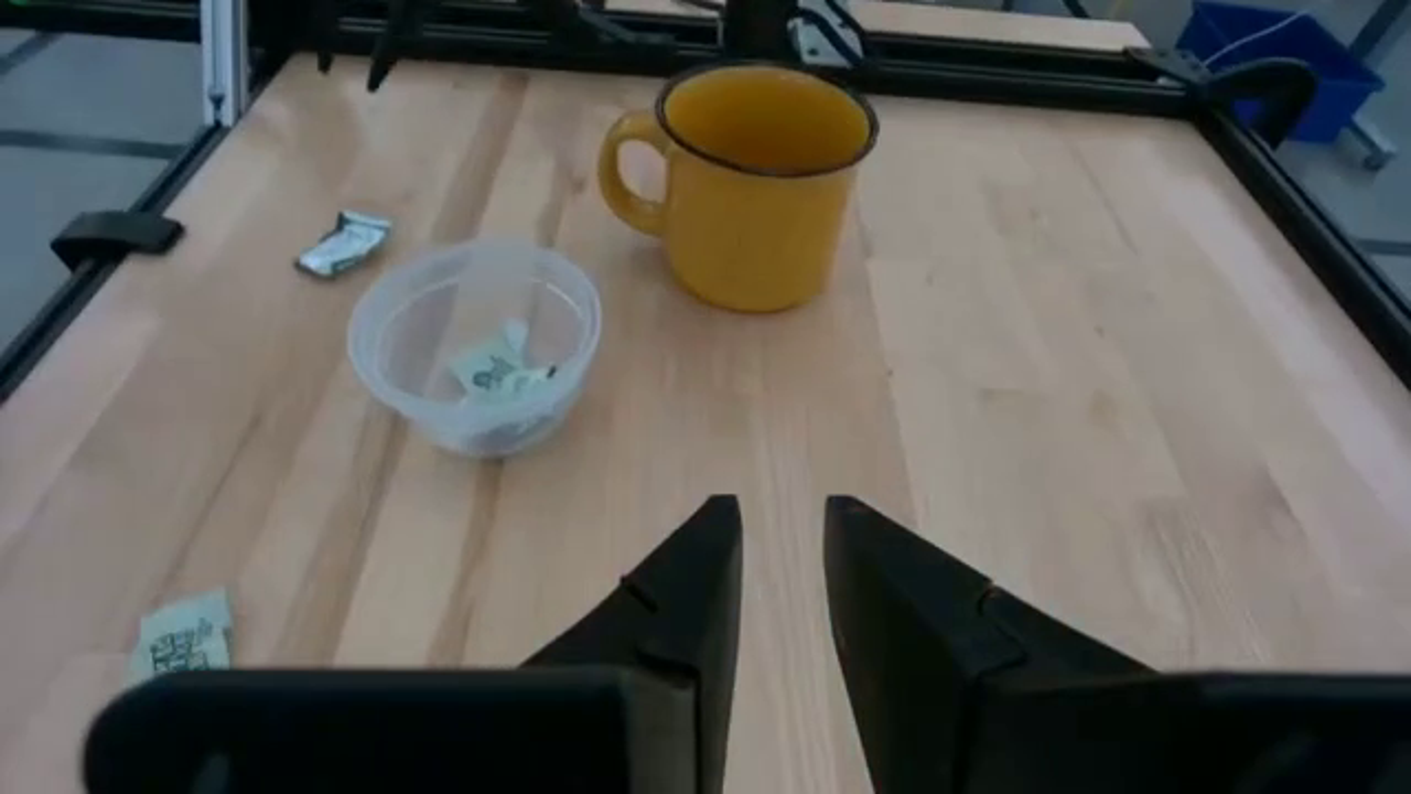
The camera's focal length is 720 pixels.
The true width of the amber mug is 13.2 cm.
